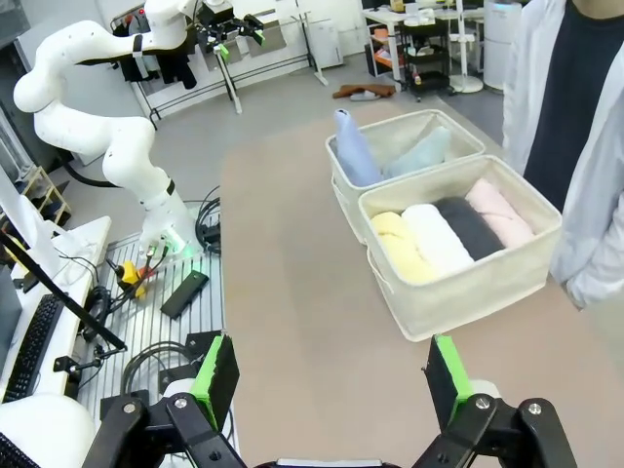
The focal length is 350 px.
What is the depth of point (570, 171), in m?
0.538
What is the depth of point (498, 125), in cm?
238.2
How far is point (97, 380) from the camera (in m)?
0.756
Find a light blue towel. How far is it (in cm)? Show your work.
Position in the image: (354, 155)
Edges: (337, 156), (366, 142)
Size in the image = √((366 − 337)² + (156 − 142)²) = 32 px
Physical size ≈ 6.7 cm
Depth = focal length × physical size ÷ size in the image = 350 × 6.7 ÷ 32 = 73.3 cm
